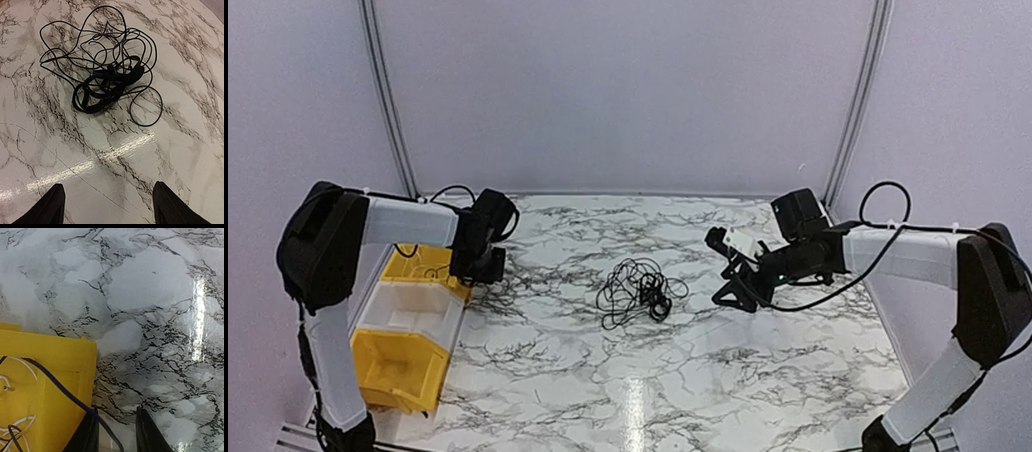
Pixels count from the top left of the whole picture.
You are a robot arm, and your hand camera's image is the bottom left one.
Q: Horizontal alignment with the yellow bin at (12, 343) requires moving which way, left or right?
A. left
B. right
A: A
